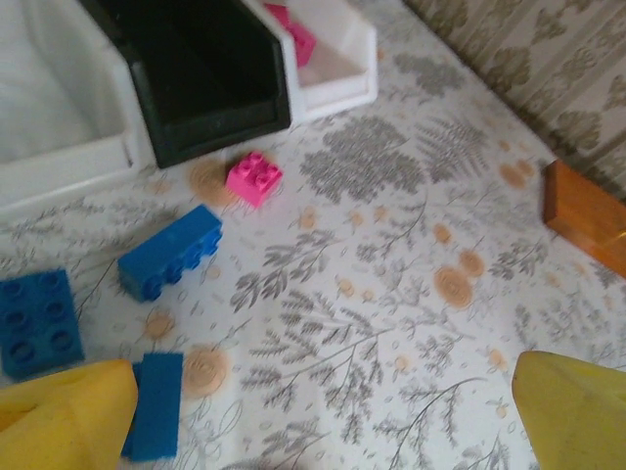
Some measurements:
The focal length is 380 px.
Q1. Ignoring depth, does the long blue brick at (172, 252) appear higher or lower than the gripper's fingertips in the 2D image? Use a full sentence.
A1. The long blue brick at (172, 252) is higher in the 2D image.

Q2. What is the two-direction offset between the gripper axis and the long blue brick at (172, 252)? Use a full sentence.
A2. In the gripper's frame, pointing the fingers straight at the long blue brick at (172, 252) calls for a shift of 8.6 cm left and 3.3 cm down.

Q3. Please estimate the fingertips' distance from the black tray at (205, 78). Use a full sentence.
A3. The Euclidean distance from the gripper fingertips to the black tray is 32.9 cm.

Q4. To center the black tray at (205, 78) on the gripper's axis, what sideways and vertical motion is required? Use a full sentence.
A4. The sideways and vertical offset from the gripper's axis to the black tray at (205, 78) is 10.5 cm left and 4.9 cm up.

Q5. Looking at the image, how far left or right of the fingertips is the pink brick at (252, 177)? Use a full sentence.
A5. Centering the tool tip on the pink brick at (252, 177) calls for a sideways translation of 5.1 cm left.

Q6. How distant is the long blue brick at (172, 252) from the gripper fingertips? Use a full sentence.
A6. The straight-line distance between the gripper tips and the long blue brick at (172, 252) is 15.5 cm.

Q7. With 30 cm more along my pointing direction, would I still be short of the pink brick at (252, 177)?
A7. No.

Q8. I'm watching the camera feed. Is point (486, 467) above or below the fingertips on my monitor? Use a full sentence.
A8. Point (486, 467) appears below the fingertips in the camera image.

